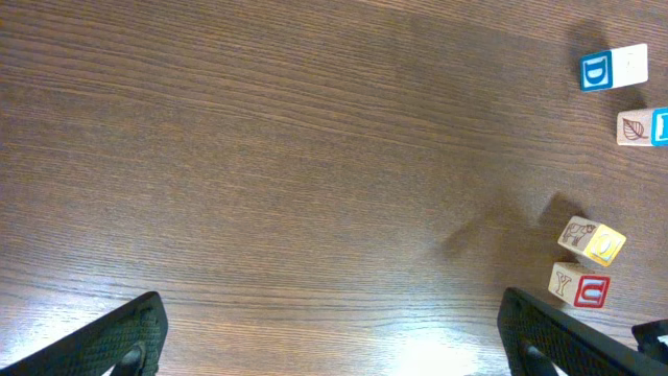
Q: how far are the fingertips from the butterfly block at (590, 239)? I need it in meters. Roughly is fine. Answer in a sentence. The butterfly block at (590, 239) sits 0.29 m from the gripper's fingertips.
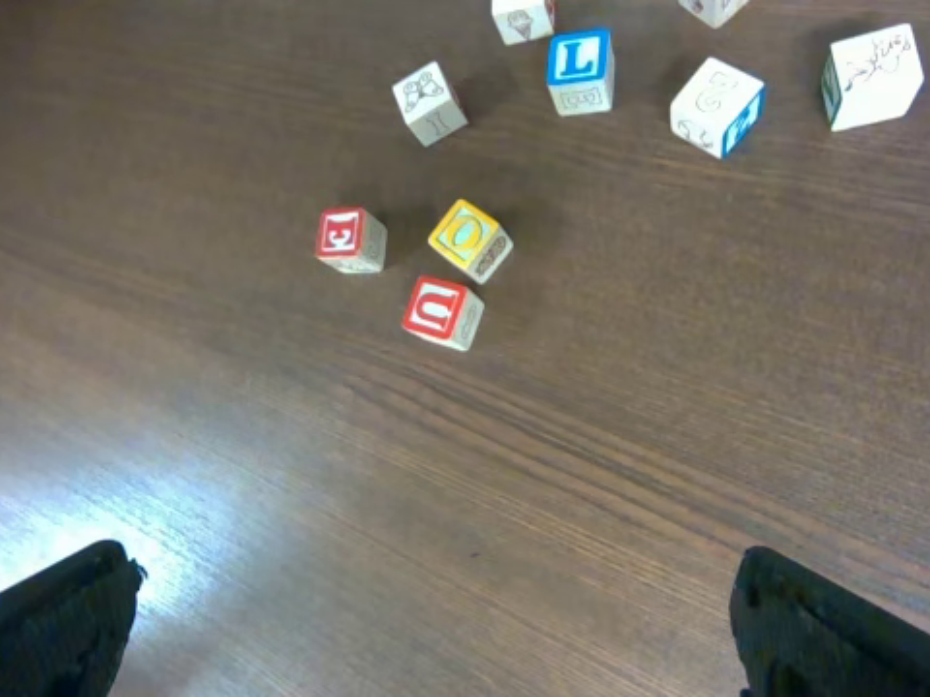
Q: how far are the fingertips from the pale block at (717, 105)? I need it in meters. Roughly is fine. Answer in a sentence. The pale block at (717, 105) sits 0.29 m from the gripper's fingertips.
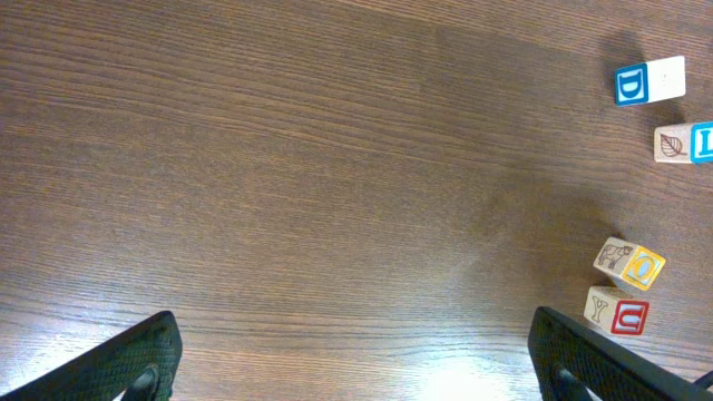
Q: how far are the fingertips from the pale beige block at (672, 135)? I need it in meters. Roughly is fine. Answer in a sentence. The pale beige block at (672, 135) sits 0.34 m from the gripper's fingertips.
